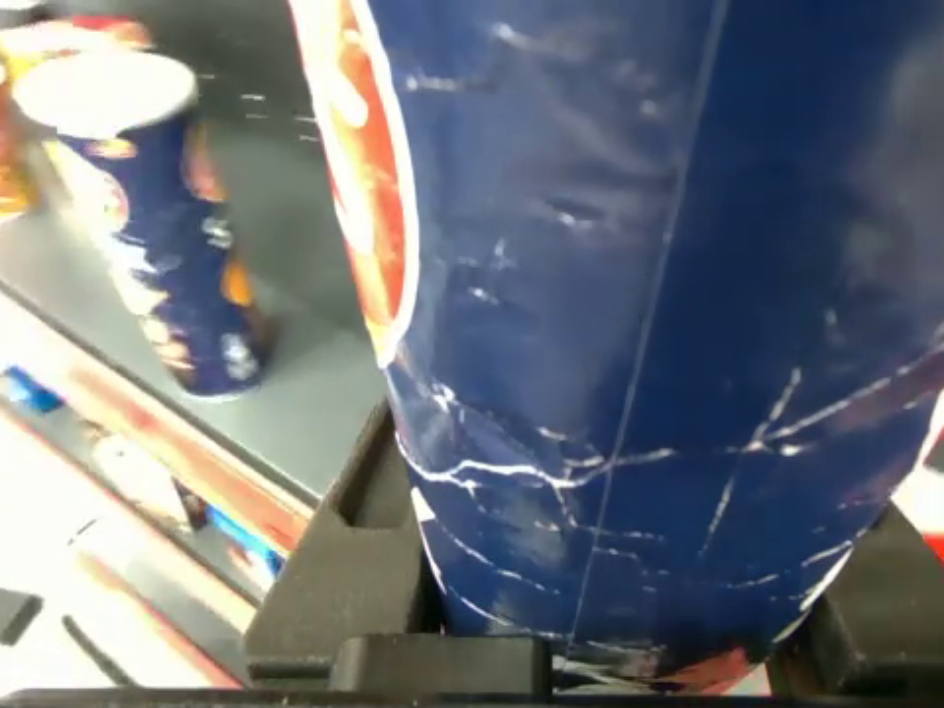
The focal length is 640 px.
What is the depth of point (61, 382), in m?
0.48
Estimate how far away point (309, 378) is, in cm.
44.6
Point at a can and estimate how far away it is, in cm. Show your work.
Pixel: (109, 97)
Opposite edges: (100, 249), (218, 186)
Size in pixels = sqrt((218 - 100)^2 + (249 - 186)^2) = 134 px
Real size: about 6.3 cm
Depth = focal length * real size / size in pixels = 640 * 6.3 / 134 = 30.1 cm
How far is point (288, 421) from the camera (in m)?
0.42
